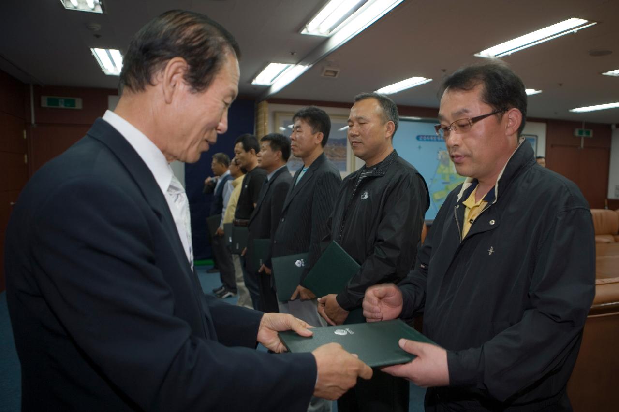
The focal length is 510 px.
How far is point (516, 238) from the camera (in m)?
1.030
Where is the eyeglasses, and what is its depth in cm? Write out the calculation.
Location: (462, 124)
Edges: (436, 134), (507, 109)
Span in pixels = √((507 - 436)² + (134 - 109)²) = 75 px
True span ≈ 17.5 cm
Depth = focal length · true span / span in pixels = 510 · 17.5 / 75 = 119.0 cm
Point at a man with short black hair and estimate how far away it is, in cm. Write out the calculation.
Location: (141, 258)
Edges: (135, 35), (159, 409)
Span in pixels = √((159 - 135)² + (409 - 35)²) = 375 px
True span ≈ 57.8 cm
Depth = focal length · true span / span in pixels = 510 · 57.8 / 375 = 78.6 cm
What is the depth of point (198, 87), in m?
0.881
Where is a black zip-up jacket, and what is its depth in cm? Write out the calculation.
Location: (507, 291)
Edges: (488, 409), (529, 146)
Span in pixels = √((529 - 488)² + (409 - 146)²) = 266 px
True span ≈ 53.9 cm
Depth = focal length · true span / span in pixels = 510 · 53.9 / 266 = 103.3 cm
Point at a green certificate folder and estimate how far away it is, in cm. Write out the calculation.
Location: (360, 341)
Edges: (280, 337), (434, 344)
Span in pixels = √((434 - 280)² + (344 - 337)²) = 154 px
True span ≈ 32.5 cm
Depth = focal length · true span / span in pixels = 510 · 32.5 / 154 = 107.6 cm
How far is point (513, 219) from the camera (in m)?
1.047
